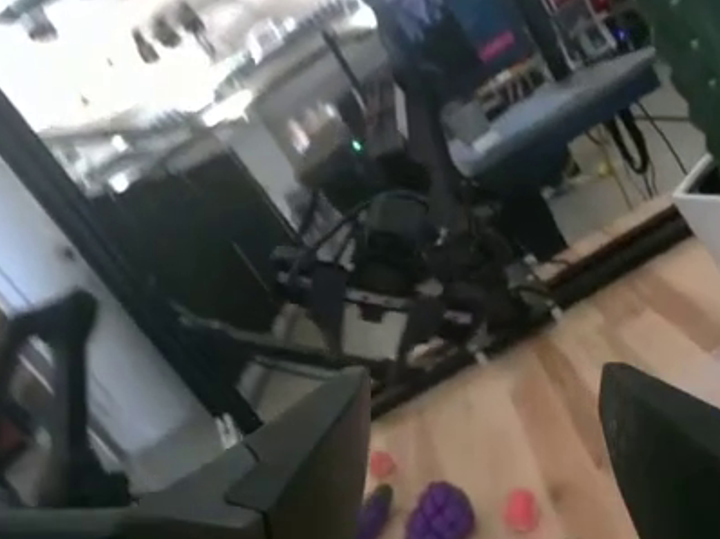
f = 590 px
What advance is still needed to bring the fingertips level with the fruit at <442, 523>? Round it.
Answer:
~0.27 m
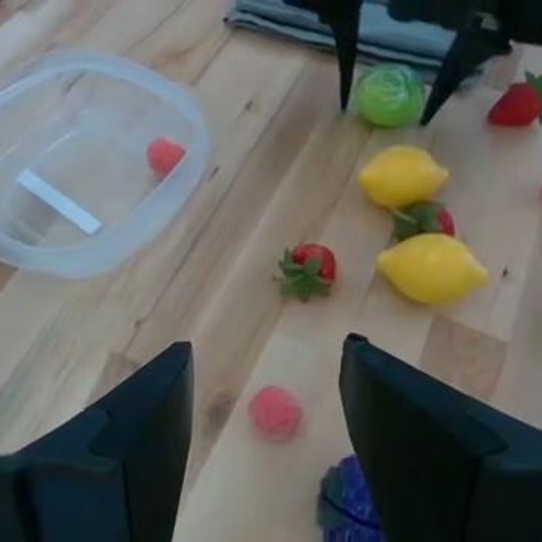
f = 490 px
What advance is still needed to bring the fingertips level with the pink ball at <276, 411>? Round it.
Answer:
~0.13 m
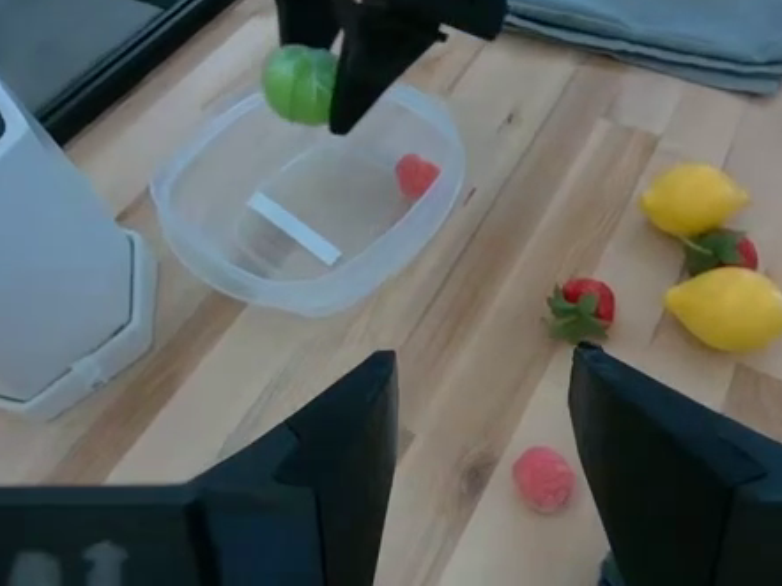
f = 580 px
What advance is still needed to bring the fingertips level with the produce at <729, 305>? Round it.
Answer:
~0.17 m
